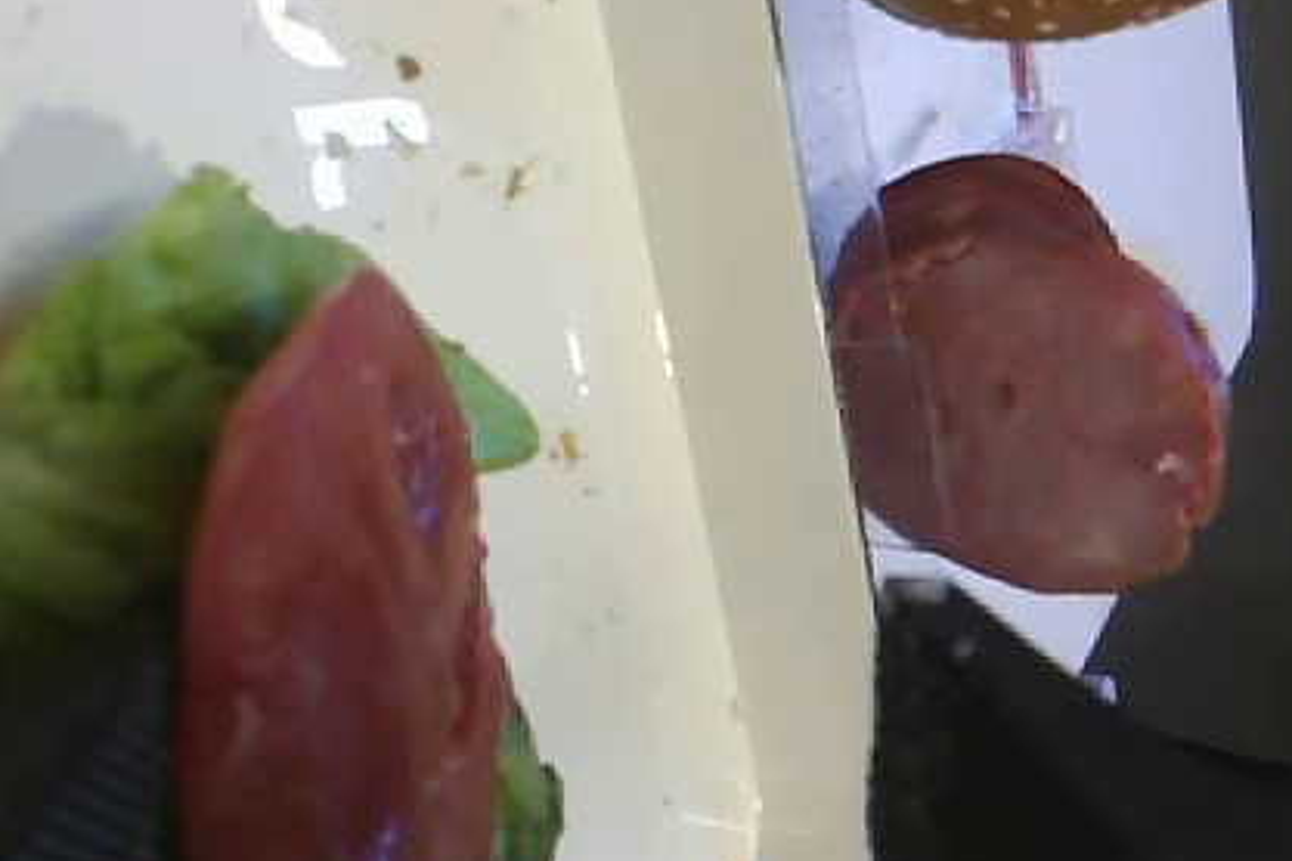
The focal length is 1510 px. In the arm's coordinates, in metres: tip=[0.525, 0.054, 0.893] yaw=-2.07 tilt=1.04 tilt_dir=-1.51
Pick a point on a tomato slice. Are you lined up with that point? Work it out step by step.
Tomato slice: at (342, 782)
Going straight down, the gripper lands at: (431, 676)
Gap right in the picture ≈ -0.012 m
Gap up in the picture ≈ -0.007 m
Picture right, in the arm's axes = (cos(yaw), sin(yaw)) = (cos(-2.07), sin(-2.07)) = (-0.479, -0.878)
Picture up, in the arm's axes = (-sin(yaw), cos(yaw)) = (0.878, -0.479)
Move = gap right · picture right + gap up · picture up = -0.012 · (-0.479, -0.878) + (-0.007) · (0.878, -0.479) = (0.000, 0.014) m
New position = tip + move = (0.525, 0.054) + (0.000, 0.014) = (0.525, 0.068) m
Length of the move = √(0.000² + 0.014²) = 0.014 m
Lined up (within 0.02 m)? 0.014 < 0.02, so yes
